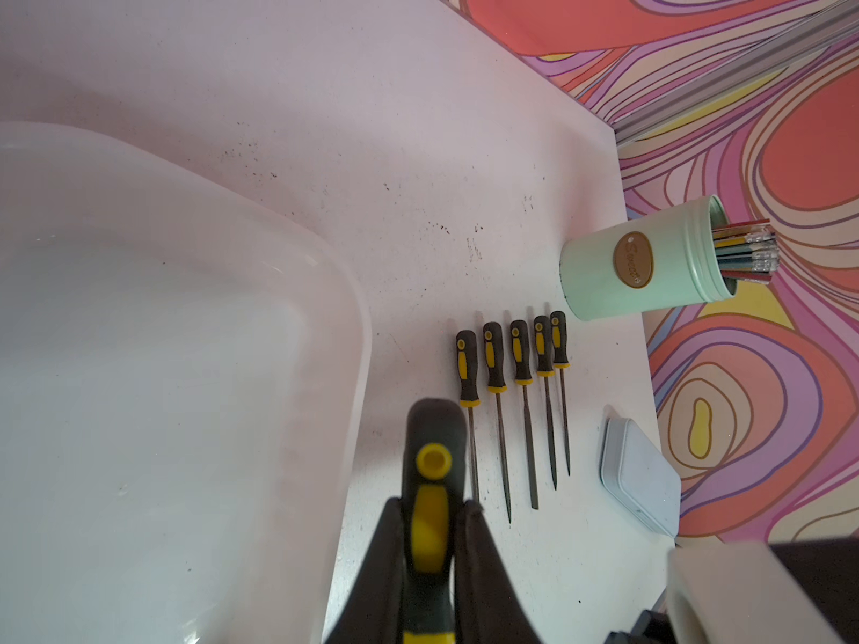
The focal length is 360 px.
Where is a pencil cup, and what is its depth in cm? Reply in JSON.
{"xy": [642, 264], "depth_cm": 38.7}
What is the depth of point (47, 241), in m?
0.162
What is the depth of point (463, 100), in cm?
38.2
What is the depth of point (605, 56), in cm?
52.1
